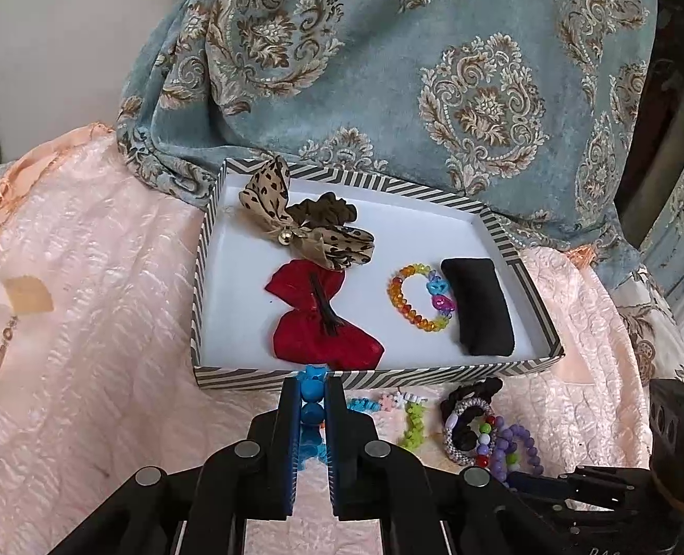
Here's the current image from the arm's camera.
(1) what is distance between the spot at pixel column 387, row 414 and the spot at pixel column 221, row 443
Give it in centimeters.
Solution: 11.4 cm
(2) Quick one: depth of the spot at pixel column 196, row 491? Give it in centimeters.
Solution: 5.5 cm
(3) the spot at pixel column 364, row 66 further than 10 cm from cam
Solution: yes
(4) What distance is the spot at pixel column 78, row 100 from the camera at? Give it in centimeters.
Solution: 31.6 cm
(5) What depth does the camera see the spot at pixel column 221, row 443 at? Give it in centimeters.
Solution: 15.8 cm
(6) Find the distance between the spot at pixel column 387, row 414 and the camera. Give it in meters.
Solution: 0.209 m
